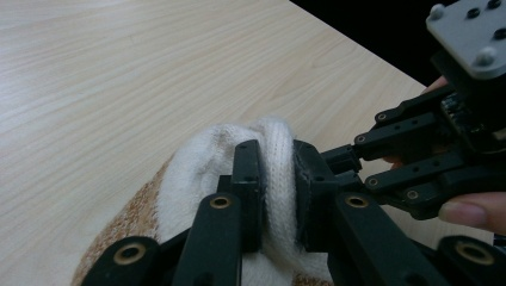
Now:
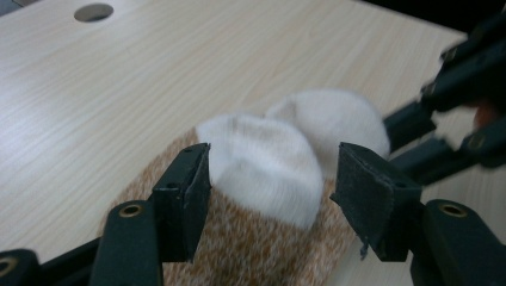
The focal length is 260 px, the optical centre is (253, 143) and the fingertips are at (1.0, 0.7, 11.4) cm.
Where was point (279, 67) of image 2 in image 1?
[280, 90]
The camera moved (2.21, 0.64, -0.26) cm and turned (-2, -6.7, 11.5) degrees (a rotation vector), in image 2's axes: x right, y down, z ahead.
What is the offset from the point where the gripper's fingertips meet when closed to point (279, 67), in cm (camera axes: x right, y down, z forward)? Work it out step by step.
In image 1: (280, 90)
Lens distortion: small
Corrected for the turn = (280, 90) rotated by (2, 6.7, -11.5) degrees = (299, 72)
Disparity in x = 299 − 279 = 20 px
Pixels from centre = 299 − 253 = 46 px
Depth = (focal length × move right − pixels from centre × move ahead) ÷ disparity = (260 × 2.21 − 46 × (-0.26)) ÷ 20 = (574.6 − (-11.96)) ÷ 20 = 586.56 ÷ 20 = 29.3 cm
Right of the camera = (x − centre x) × depth ÷ focal length = (279 − 253) × 29.3 ÷ 260 = 2.9 cm
Down from the camera = (y − centre y) × depth ÷ focal length = (67 − 143) × 29.3 ÷ 260 = -8.6 cm
From the fingertips = (right, down, depth) − fingertips = (2.9, -8.6, 29.3) − (1.0, 0.7, 11.4) = (1.9, -9.3, 17.9) cm
If I closed now, would that point be between the fingertips? no
